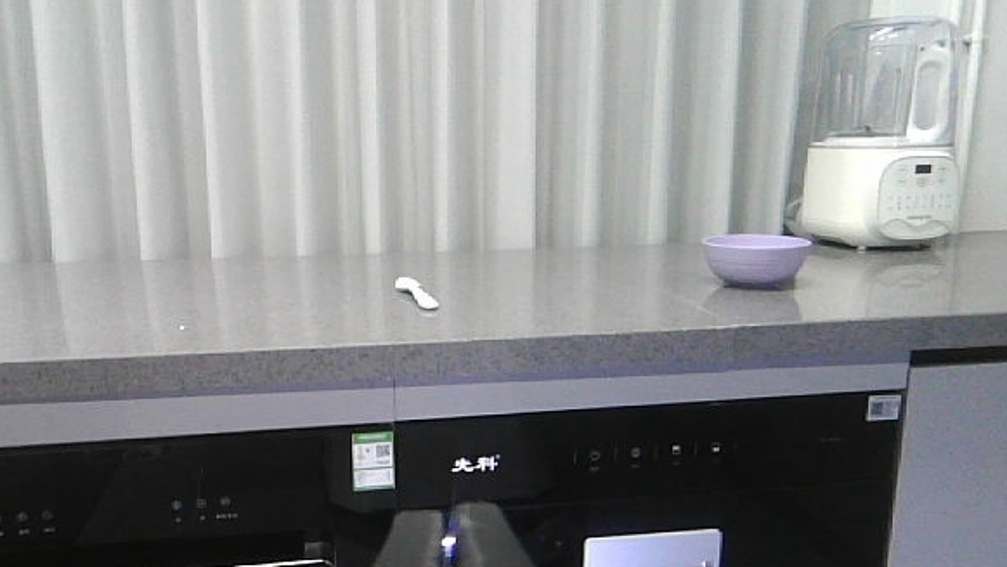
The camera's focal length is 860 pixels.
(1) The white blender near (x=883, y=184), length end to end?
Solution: around 1.2 ft
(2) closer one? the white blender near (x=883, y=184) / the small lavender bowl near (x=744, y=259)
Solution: The small lavender bowl is closer to the camera.
